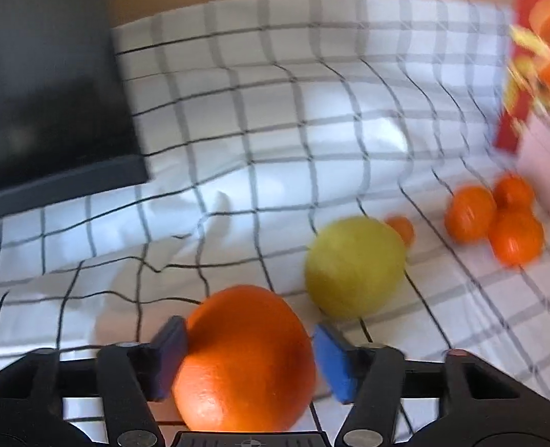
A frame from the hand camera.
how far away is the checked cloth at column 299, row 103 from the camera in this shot Close to 30.4 centimetres.
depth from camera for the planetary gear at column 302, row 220 The camera can't see the planetary gear from here.
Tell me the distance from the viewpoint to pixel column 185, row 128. 29.9 centimetres.
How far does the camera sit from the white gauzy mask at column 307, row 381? I can't see the white gauzy mask here.
